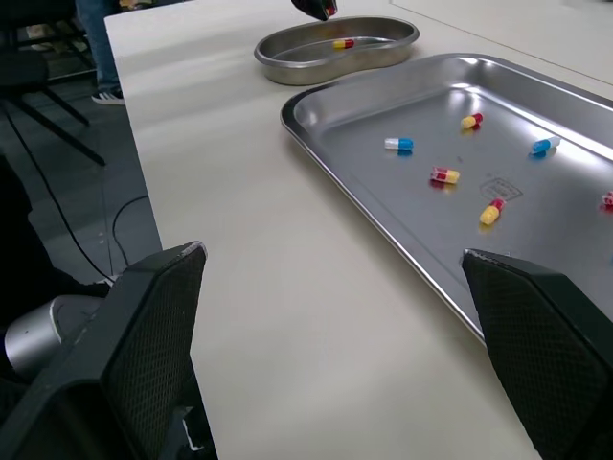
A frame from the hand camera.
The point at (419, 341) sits 6.6 in from the camera.
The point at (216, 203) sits 9.9 in from the camera.
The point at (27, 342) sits 12.1 in from the camera.
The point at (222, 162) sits 11.3 in from the camera.
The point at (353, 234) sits 8.6 in from the camera.
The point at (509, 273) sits 3.2 in from the camera.
